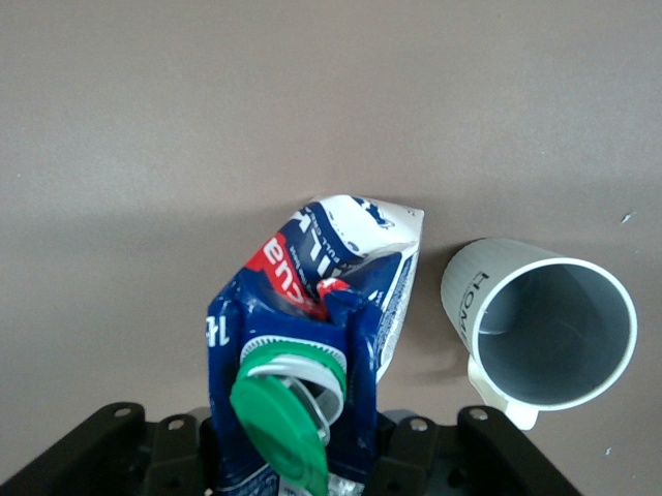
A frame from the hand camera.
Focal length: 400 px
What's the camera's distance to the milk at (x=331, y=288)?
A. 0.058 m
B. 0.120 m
B
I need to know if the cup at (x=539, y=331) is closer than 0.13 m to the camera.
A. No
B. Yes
A
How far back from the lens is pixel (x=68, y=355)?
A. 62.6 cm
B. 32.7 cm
B
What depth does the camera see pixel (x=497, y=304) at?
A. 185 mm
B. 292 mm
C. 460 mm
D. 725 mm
B
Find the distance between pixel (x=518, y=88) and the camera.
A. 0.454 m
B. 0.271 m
B
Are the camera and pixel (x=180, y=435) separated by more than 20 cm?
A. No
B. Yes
A
